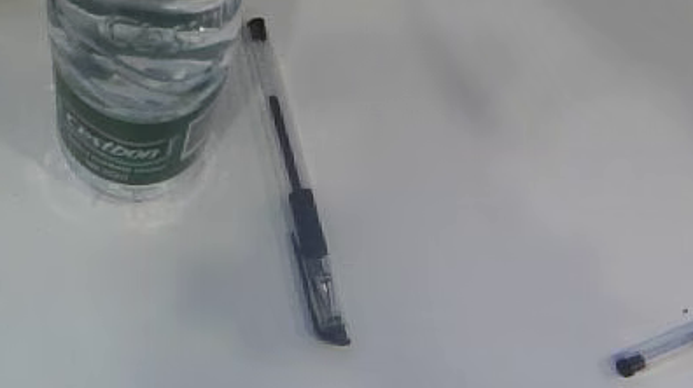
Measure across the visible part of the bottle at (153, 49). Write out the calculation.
True size ≈ 5.6 cm
Edges: (53, 49), (231, 49)
Size in the image = 231 - 53 = 178 px
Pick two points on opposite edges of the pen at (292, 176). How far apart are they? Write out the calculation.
True size ≈ 15.0 cm
Edges: (253, 20), (334, 344)
Size in the image = √((334 - 253)² + (344 - 20)²) = 334 px
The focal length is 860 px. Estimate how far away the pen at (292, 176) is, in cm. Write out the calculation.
Depth = focal length · true size / size in the image = 860 · 15.0 / 334 = 38.6 cm
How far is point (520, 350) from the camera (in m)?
0.362
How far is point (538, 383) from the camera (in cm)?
35.9
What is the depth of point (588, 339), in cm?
36.8
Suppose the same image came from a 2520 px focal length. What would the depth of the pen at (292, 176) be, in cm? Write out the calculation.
Depth = focal length · true size / size in the image = 2520 · 15.0 / 334 = 113.2 cm
